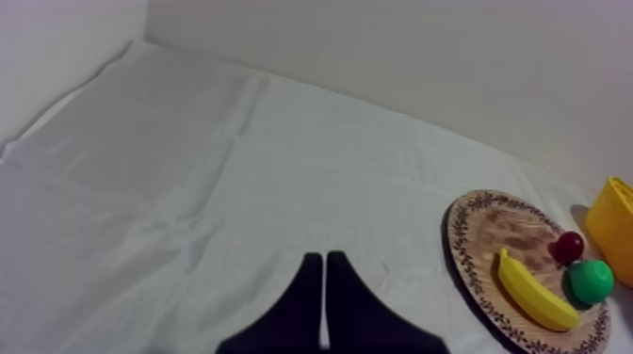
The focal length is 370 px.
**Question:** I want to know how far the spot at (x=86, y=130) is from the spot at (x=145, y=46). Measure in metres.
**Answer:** Approx. 0.289 metres.

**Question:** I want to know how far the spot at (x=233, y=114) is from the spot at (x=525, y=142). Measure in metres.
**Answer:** Approx. 0.611 metres.

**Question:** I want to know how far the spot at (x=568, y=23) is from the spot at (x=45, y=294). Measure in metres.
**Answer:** Approx. 0.893 metres.

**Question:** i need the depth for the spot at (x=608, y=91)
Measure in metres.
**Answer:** Approx. 0.603 metres.

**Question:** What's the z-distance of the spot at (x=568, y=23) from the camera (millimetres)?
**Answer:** Approx. 541 millimetres.

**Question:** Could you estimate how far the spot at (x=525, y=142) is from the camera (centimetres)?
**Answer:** Approx. 70.6 centimetres.

